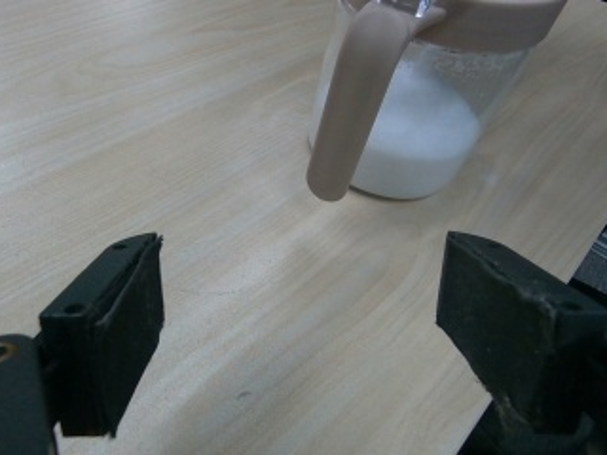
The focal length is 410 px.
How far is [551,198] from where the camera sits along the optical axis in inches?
8.88

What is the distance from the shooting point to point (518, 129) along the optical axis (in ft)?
0.863

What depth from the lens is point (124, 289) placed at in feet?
0.239

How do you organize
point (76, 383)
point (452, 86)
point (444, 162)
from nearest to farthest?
point (76, 383) → point (452, 86) → point (444, 162)

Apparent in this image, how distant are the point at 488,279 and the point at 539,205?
6.50 inches

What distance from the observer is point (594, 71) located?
0.330 meters

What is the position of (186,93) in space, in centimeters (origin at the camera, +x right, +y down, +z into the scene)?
(-6.8, -7.8, 23.5)

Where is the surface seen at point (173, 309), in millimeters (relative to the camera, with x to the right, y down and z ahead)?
(-49, 31, 150)

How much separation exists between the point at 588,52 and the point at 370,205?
0.286 m

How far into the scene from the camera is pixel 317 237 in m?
0.184

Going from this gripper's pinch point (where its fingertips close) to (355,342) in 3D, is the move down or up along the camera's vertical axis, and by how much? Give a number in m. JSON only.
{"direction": "down", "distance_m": 0.035}

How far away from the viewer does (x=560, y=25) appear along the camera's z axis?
384mm

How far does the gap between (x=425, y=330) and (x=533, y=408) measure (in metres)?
0.095

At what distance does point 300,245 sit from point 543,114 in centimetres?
20.3

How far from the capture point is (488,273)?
81mm

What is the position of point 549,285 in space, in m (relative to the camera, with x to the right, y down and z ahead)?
(0.042, 0.010, 0.073)

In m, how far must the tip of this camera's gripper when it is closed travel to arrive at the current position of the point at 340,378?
0.057

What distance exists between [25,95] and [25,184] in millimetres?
70

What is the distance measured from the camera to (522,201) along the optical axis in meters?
0.221

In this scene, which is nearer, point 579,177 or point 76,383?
point 76,383

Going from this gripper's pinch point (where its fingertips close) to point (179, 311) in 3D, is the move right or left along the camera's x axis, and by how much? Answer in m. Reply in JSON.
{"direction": "left", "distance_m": 0.046}

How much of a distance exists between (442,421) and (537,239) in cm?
10.7

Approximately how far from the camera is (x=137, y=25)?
0.276m

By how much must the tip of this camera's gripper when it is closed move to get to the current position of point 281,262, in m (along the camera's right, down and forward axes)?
(-0.009, 0.007, 0.058)

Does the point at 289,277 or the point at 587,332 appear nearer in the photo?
the point at 587,332

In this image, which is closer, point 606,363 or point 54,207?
point 606,363

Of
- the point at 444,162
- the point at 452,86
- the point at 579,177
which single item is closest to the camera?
the point at 452,86
